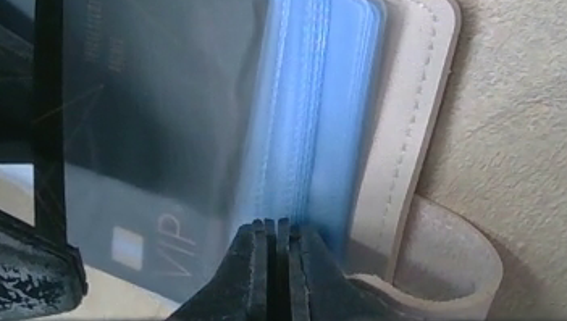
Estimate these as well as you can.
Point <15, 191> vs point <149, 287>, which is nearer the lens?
Point <149, 287>, I think.
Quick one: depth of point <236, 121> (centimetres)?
Somewhere near 14.3 cm.
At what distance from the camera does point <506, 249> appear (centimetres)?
That's 13.2 cm.
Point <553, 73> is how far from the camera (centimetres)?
It's about 11.5 cm away.
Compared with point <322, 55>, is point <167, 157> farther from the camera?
Yep
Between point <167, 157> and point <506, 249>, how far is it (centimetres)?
Just about 7.2 cm.
